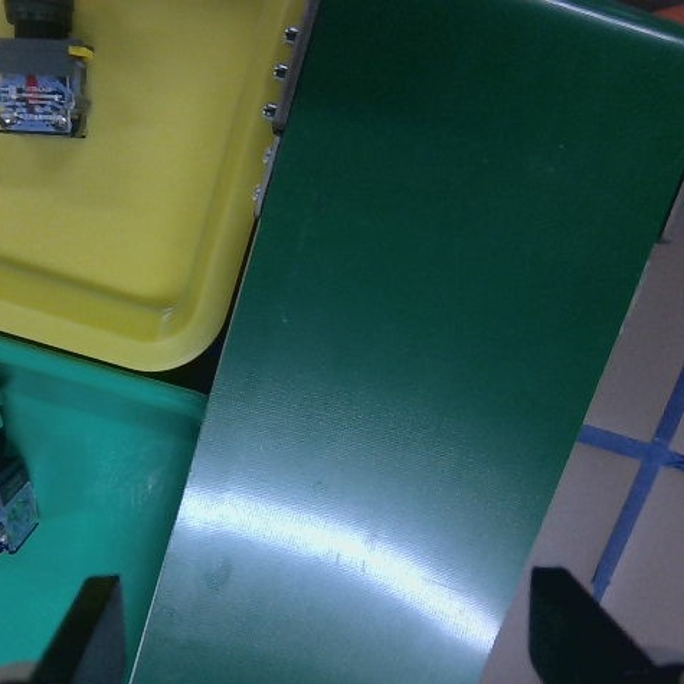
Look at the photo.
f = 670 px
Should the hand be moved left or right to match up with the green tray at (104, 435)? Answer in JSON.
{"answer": "left"}
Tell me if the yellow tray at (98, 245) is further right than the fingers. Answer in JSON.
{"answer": false}
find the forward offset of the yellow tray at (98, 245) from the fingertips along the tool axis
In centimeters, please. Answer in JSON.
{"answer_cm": 18.0}
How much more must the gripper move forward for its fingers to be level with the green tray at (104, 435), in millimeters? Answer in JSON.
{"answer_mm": 188}
